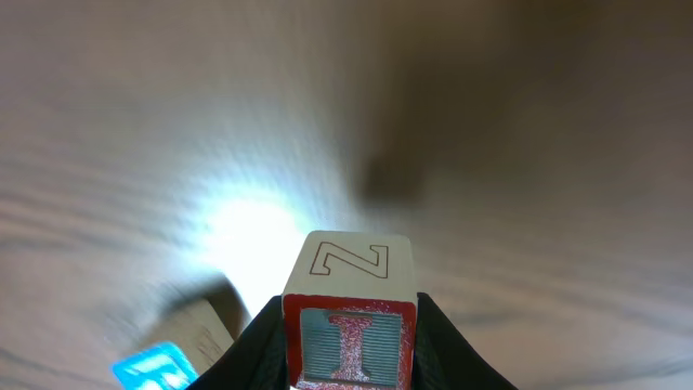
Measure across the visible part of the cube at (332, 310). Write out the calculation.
Real size ≈ 2.9 cm
Endpoints: (283, 310), (416, 310)
Apparent size = 416 - 283 = 133 px
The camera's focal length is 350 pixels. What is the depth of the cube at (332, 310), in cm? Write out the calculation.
Distance from the camera = focal length · real size / apparent size = 350 · 2.9 / 133 = 7.6 cm
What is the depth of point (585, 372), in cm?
16.1
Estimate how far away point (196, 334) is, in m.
0.143
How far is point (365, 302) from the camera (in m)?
0.074
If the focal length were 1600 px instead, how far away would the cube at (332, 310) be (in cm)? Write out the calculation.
Distance from the camera = focal length · real size / apparent size = 1600 · 2.9 / 133 = 34.9 cm
